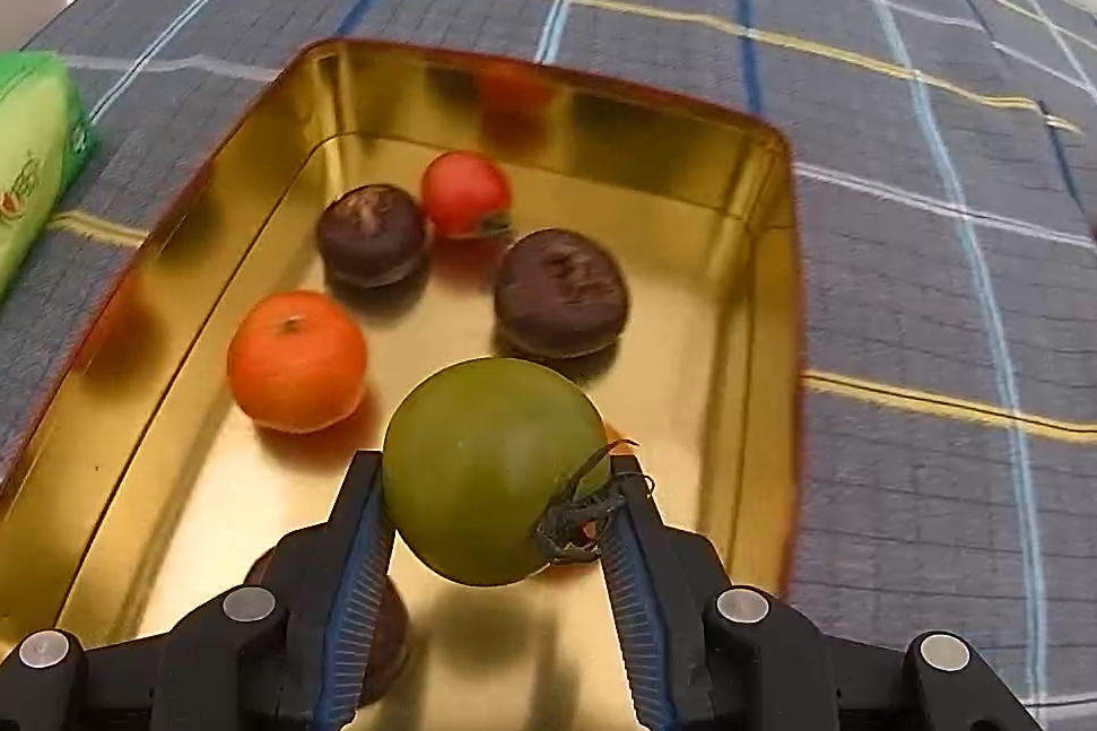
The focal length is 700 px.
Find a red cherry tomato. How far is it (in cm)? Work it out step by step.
Location: (467, 197)
Edge pixels: (422, 199), (509, 188)
Apparent span = √((509 - 422)² + (199 - 188)²) = 88 px
Real span ≈ 2.9 cm
Distance = focal length · real span / apparent span = 700 · 2.9 / 88 = 23.1 cm
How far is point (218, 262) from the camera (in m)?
0.218
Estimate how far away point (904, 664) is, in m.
0.064
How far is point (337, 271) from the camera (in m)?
0.222
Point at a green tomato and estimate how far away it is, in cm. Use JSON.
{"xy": [492, 436], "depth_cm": 10.0}
